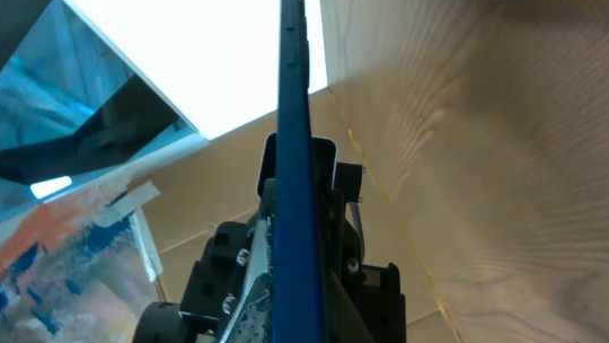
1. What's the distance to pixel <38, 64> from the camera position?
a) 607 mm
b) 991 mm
a
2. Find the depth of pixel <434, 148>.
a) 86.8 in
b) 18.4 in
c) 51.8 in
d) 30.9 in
b
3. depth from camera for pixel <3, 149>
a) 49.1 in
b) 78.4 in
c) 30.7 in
c
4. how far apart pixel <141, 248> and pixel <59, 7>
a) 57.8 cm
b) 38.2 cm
a
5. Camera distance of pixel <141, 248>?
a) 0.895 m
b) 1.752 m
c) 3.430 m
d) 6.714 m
a
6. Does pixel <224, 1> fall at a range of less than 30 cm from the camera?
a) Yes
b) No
b
